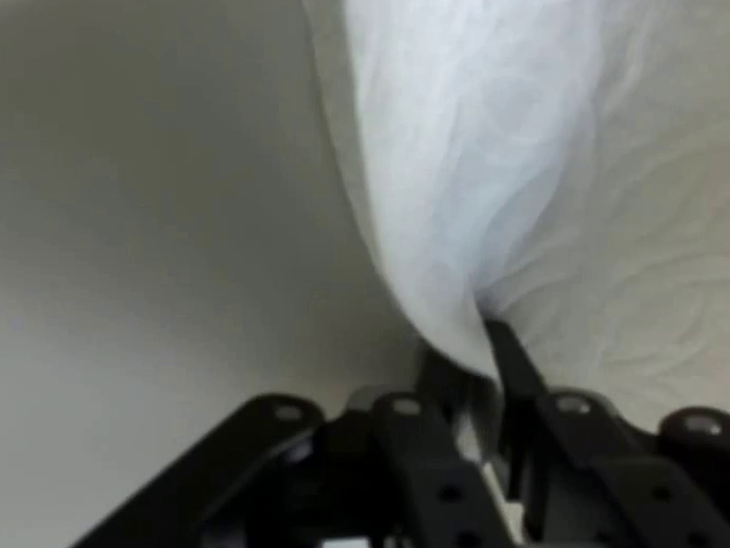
Tell me how far into the scene the spot at pixel (218,446) sits, measured from the camera. Say it as you would aloud. Answer: Eleven centimetres
Now determine: the spot at pixel (287,349) or the spot at pixel (658,516), which is farther from the camera? Answer: The spot at pixel (287,349)
Does the spot at pixel (533,391) or the spot at pixel (566,90) sit farther from the camera? Answer: The spot at pixel (566,90)
Need depth of the spot at pixel (137,221) from the camera. Say it as you would aloud. Answer: Fourteen centimetres
How much is the distance from the spot at pixel (533,391) to the spot at pixel (287,349)? Say it as you would aloud. Answer: Five centimetres
I need the actual distance from the spot at pixel (156,344) to the spot at pixel (566,90), not the on-screen one. Say it as you would aloud. Answer: Ten centimetres
Work out how far the spot at pixel (156,344) is from the camera's viewpoint. Say it as you would aloud. Answer: Fifteen centimetres
